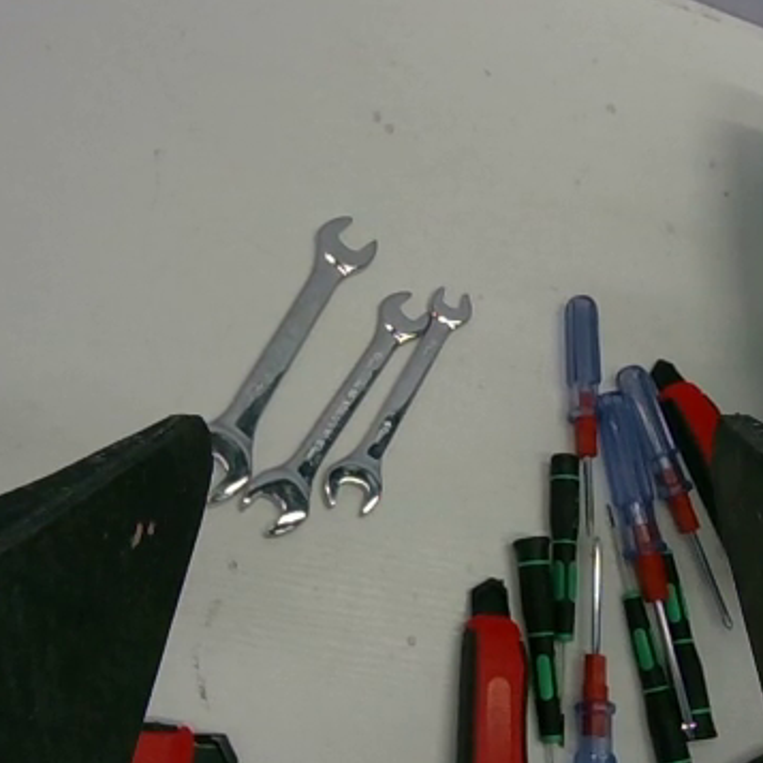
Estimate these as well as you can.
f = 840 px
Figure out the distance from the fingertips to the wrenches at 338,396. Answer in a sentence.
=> The wrenches at 338,396 lies roughly 11.8 inches from the fingertips.
